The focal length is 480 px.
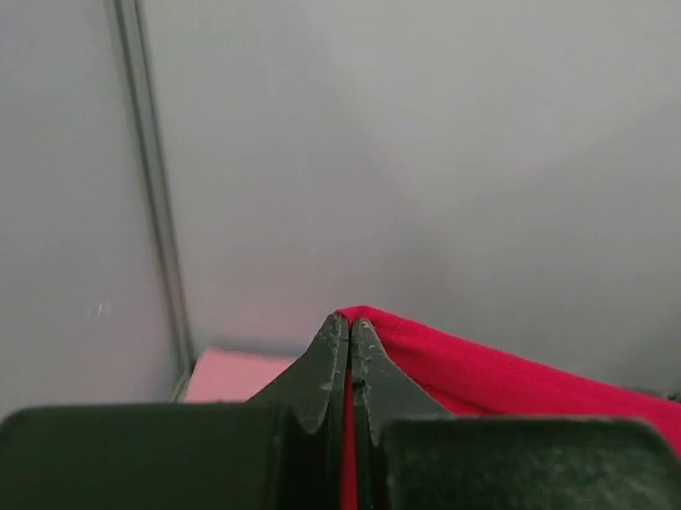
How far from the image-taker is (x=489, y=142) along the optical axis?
64.9 centimetres

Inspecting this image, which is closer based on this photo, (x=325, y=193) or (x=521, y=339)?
(x=325, y=193)

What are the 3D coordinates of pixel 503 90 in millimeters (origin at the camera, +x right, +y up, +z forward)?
(207, 208, 610)

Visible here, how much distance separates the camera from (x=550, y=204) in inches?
27.35

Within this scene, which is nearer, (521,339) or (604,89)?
(604,89)

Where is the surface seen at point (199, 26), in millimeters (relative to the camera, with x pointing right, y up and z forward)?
(-169, 274, 591)

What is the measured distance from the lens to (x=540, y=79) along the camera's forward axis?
1.959ft

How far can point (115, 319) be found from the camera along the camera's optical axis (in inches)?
25.87

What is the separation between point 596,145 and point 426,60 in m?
0.261

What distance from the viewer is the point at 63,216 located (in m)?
0.523

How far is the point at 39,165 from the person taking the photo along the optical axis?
47.8 cm

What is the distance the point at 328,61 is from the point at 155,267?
0.413 metres

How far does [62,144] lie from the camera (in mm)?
509

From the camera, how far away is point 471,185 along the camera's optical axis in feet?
2.251

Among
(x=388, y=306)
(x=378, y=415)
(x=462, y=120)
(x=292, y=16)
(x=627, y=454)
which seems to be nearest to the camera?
(x=627, y=454)

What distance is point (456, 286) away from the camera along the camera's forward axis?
0.783 metres

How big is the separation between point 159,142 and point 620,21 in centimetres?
60.3

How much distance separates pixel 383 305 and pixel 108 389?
0.428 metres

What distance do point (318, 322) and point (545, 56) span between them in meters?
0.527

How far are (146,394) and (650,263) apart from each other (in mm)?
830

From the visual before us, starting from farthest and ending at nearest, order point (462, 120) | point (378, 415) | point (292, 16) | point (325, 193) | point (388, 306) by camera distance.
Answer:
1. point (388, 306)
2. point (325, 193)
3. point (462, 120)
4. point (292, 16)
5. point (378, 415)

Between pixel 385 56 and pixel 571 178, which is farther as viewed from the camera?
pixel 571 178

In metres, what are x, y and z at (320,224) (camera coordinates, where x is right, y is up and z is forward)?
(-0.030, 0.045, 0.735)
